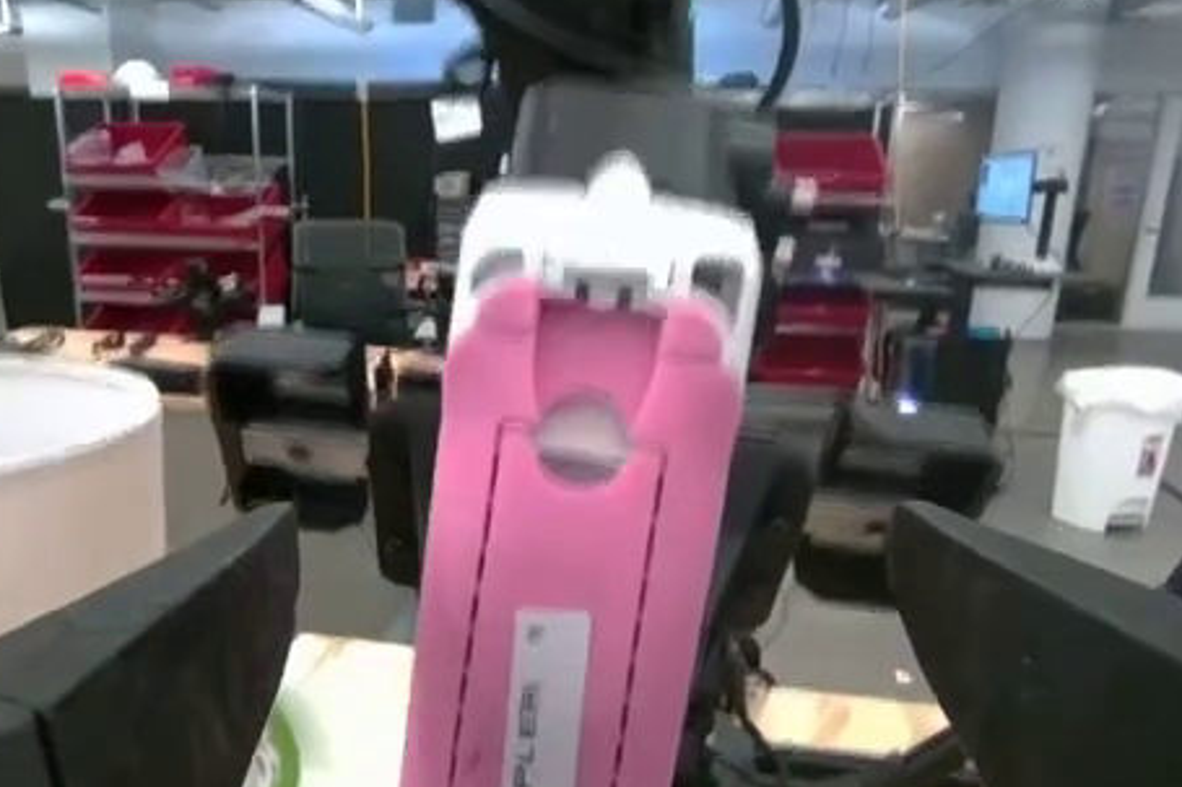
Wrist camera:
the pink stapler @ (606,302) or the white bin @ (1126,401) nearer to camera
the pink stapler
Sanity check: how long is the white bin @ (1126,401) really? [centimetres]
66.2 cm
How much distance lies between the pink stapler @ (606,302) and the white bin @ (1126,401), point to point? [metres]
3.994 m
